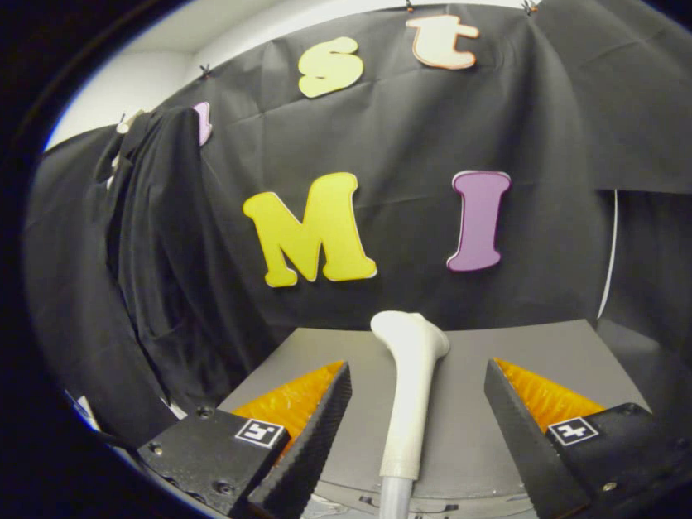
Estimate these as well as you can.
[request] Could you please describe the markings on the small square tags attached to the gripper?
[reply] The square tags have black and white patterns, like fiducial markers.
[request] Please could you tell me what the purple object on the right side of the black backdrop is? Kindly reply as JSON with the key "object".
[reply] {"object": "letter I"}
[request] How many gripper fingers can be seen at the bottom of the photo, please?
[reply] Two gripper fingers
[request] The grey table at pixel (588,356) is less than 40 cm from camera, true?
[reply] Yes.
